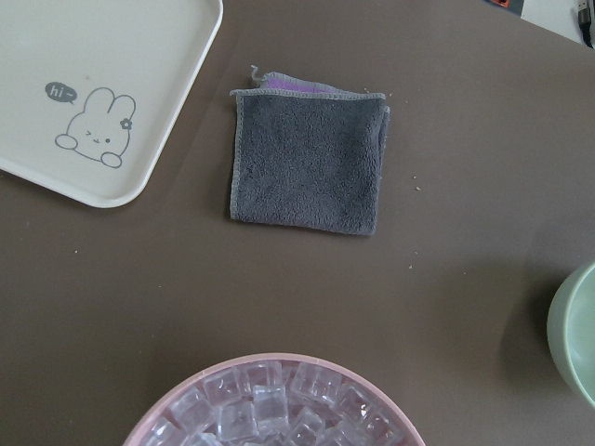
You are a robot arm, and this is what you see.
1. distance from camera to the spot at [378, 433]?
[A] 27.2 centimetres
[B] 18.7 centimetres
[A]
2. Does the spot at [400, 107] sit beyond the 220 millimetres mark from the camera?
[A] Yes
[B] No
[A]
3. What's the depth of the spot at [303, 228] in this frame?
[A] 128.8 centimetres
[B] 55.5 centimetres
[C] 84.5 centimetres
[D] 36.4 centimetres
[D]
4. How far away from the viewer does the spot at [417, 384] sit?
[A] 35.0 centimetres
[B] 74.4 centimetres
[A]
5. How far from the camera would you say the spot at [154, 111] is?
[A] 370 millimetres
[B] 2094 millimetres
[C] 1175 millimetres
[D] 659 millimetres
[A]
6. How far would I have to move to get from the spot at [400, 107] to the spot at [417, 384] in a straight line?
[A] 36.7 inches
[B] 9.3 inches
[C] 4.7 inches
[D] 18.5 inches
[B]
